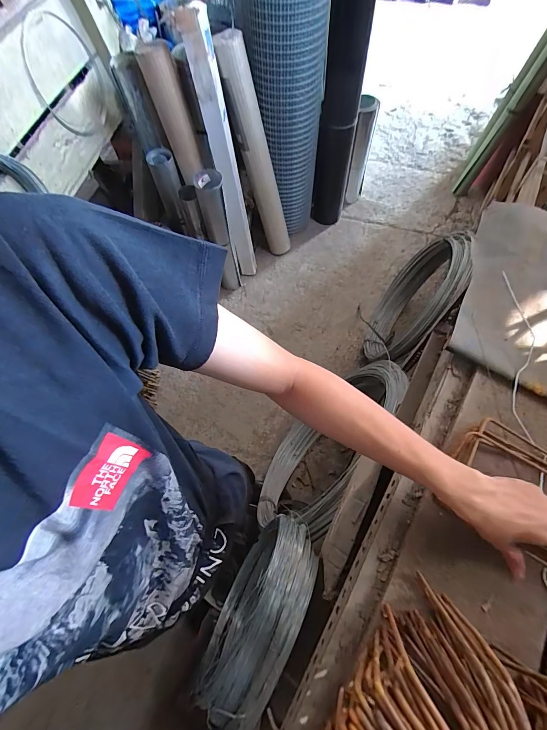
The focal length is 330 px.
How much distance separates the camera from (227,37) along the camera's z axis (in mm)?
1197

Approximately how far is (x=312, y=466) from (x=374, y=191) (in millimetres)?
1854

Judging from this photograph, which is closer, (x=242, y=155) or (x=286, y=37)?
(x=286, y=37)

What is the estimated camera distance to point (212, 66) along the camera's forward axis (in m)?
1.21

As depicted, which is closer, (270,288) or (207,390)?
(207,390)

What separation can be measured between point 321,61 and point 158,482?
1.71m

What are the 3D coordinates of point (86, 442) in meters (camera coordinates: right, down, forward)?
(-0.119, 0.050, 0.212)

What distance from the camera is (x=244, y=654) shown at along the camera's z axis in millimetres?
535

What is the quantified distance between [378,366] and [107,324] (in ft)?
3.47

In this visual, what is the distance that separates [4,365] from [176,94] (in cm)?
150.7

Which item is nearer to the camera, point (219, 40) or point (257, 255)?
point (219, 40)

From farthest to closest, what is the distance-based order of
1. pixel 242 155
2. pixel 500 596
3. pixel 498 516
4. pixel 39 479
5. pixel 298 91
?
pixel 242 155 > pixel 298 91 > pixel 500 596 > pixel 498 516 > pixel 39 479

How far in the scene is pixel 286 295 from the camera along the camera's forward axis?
1.81 meters

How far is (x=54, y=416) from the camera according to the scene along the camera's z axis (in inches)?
7.69

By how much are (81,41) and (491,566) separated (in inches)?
80.83

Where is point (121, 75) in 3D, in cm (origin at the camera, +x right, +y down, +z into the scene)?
(-59.0, -112.4, 128.7)

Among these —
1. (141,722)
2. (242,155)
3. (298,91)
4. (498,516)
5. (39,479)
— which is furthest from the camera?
(242,155)

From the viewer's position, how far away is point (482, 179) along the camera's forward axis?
196.7 centimetres

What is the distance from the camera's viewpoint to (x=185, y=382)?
5.254 ft

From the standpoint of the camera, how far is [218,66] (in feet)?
4.10

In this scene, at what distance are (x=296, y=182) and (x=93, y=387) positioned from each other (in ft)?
6.01

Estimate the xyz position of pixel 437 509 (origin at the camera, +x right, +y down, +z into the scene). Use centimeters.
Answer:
(20.2, 17.9, 41.0)

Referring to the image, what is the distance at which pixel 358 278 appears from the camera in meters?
1.82
